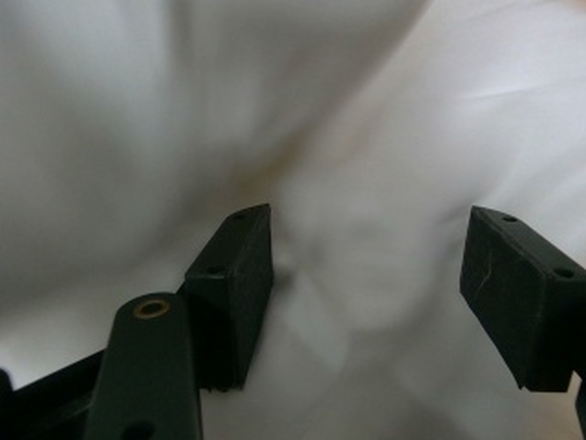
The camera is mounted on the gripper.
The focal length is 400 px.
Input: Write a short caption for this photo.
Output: A robot gripper with open dark jaws hovers in front of rumpled white fabric.
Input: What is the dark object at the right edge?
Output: It is one of the gripper's black jaws.
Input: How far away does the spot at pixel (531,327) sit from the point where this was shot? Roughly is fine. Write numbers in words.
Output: sixty-seven millimetres
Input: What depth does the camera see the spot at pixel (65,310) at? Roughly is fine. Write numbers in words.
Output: one hundred nineteen millimetres
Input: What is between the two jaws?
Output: Part of the wrinkled white fabric is visible between the two jaws.
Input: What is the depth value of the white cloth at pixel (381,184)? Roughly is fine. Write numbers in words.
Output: one hundred fifteen millimetres
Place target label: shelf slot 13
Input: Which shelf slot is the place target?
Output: The place target is shelf slot 13.
